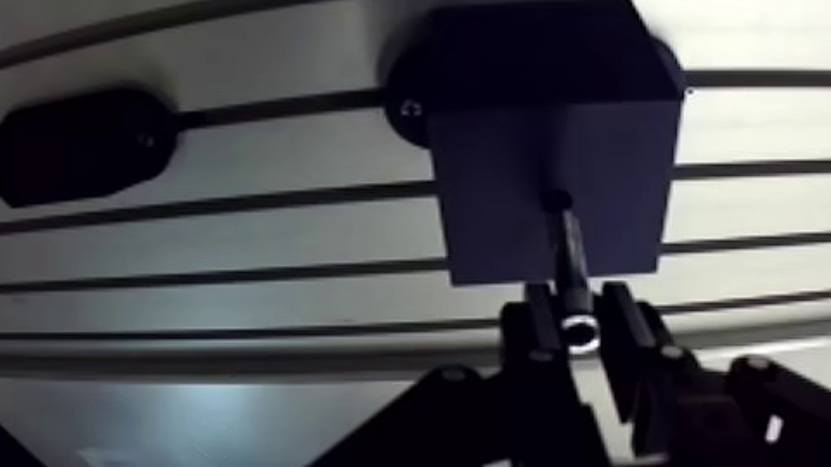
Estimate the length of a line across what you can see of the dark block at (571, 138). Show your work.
Physical size ≈ 7.3 cm
Edges: (431, 148), (676, 131)
Size in the image = √((676 - 431)² + (148 - 131)²) = 246 px
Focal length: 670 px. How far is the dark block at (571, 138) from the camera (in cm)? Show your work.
Depth = focal length · physical size / size in the image = 670 · 7.3 / 246 = 19.9 cm
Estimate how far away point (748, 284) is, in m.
0.34
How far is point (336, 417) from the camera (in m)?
0.42
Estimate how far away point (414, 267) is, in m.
0.34
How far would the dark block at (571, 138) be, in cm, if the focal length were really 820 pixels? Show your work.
Depth = focal length · physical size / size in the image = 820 · 7.3 / 246 = 24.3 cm
